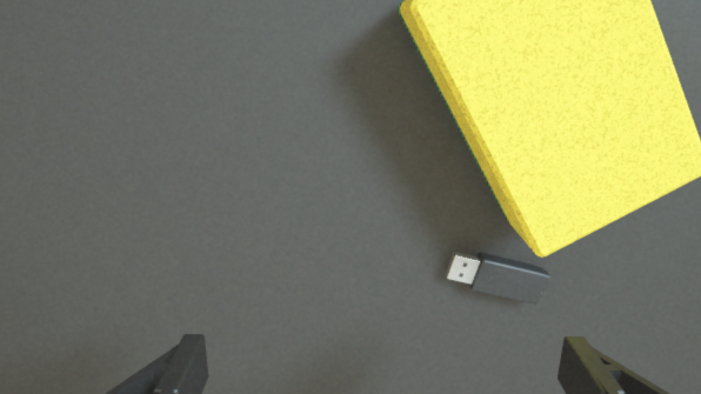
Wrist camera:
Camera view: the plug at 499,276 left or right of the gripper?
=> Right for the plug at 499,276.
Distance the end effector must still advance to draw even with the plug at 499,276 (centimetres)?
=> 7.2 cm forward.
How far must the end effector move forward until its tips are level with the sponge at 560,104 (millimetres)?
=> 42 mm along the approach axis.
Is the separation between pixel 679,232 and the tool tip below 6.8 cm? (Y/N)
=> N
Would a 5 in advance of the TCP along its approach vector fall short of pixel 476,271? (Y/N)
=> N
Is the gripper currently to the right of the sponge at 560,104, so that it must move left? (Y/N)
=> N
